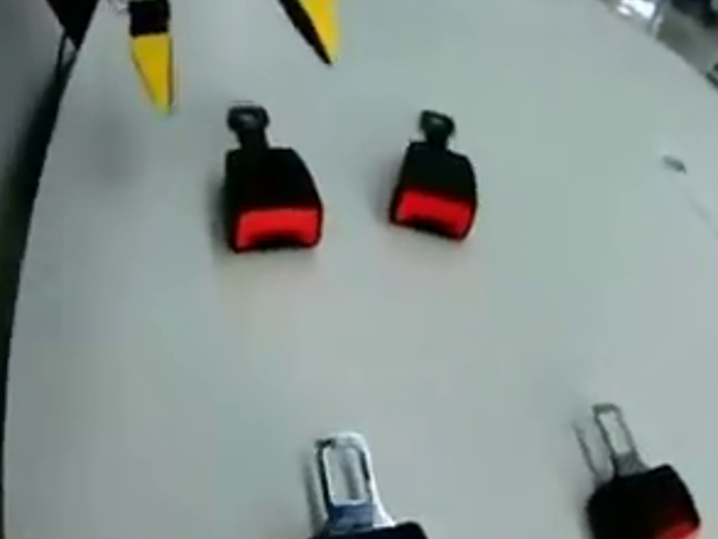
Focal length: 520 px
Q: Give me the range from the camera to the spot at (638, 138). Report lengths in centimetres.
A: 52.5 centimetres
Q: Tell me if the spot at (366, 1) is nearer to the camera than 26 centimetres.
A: Nope
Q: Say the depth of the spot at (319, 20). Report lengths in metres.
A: 0.237 metres
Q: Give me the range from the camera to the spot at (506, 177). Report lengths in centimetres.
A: 38.2 centimetres
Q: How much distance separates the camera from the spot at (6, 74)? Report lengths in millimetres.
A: 299 millimetres
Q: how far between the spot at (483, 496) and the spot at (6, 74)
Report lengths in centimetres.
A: 40.9 centimetres
